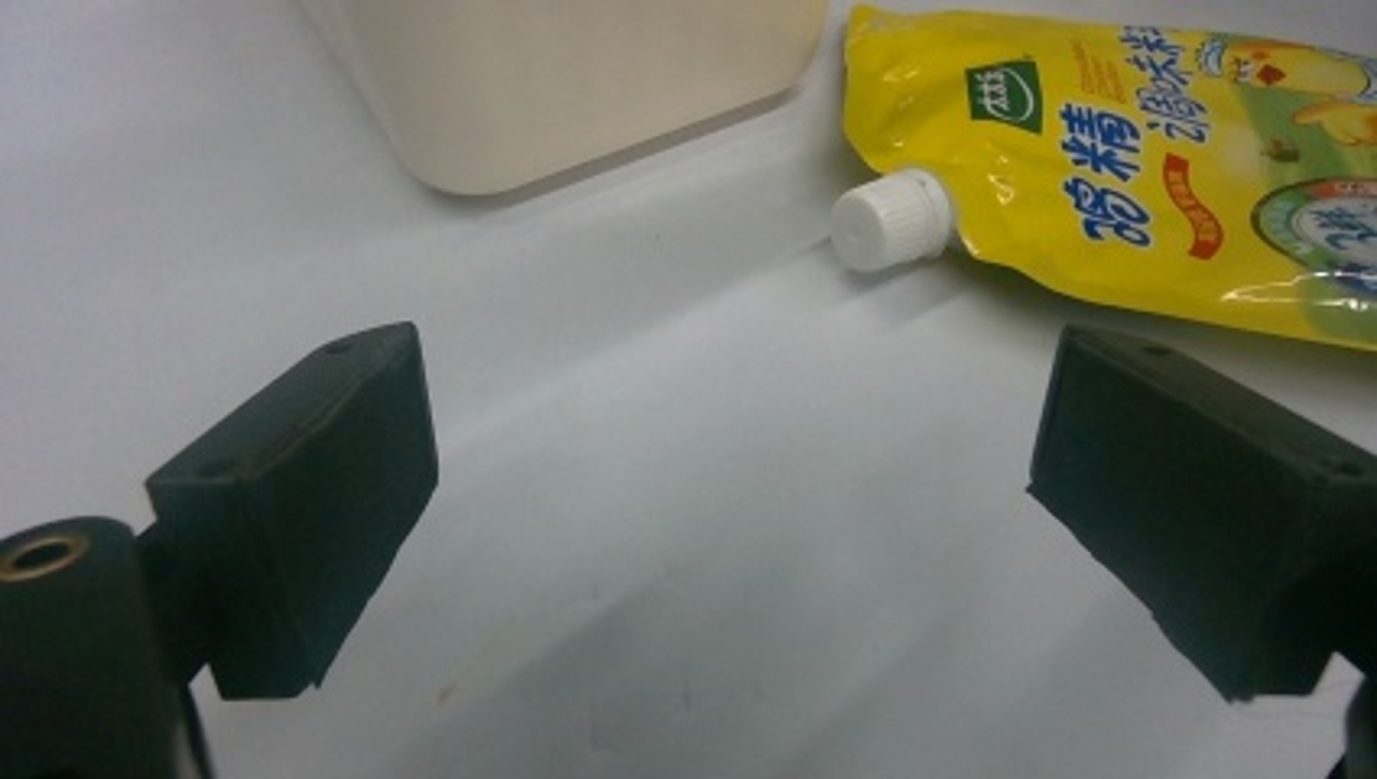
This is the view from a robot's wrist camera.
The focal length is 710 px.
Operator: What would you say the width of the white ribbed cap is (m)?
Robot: 0.03 meters
